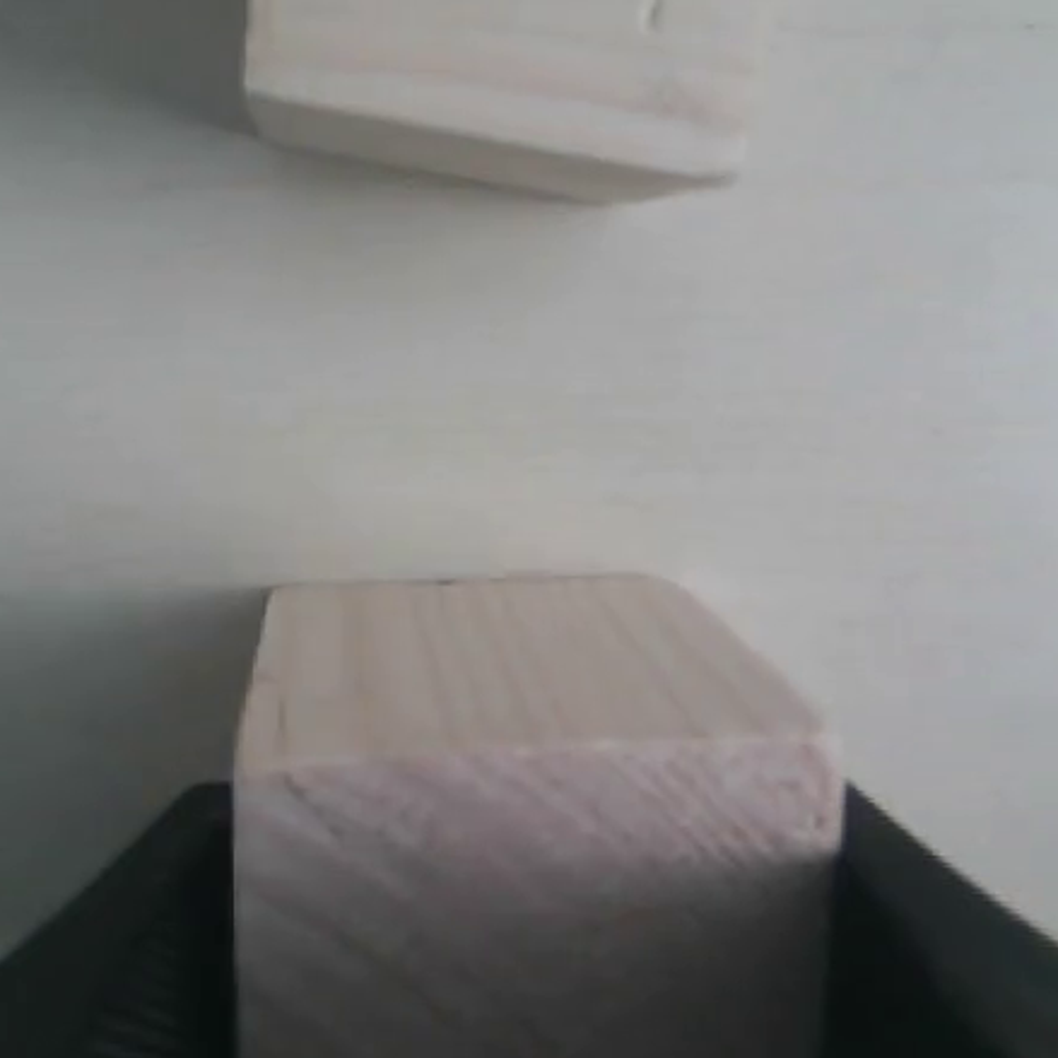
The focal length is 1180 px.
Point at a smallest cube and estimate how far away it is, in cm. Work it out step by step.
Position in the image: (490, 100)
Edge pixels: (247, 101), (745, 101)
Apparent span = 745 - 247 = 498 px
Actual span: about 4.0 cm
Distance from the camera = focal length * actual span / apparent span = 1180 * 4.0 / 498 = 9.5 cm
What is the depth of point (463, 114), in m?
0.093
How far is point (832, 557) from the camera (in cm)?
14.7
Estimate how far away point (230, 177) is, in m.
0.129
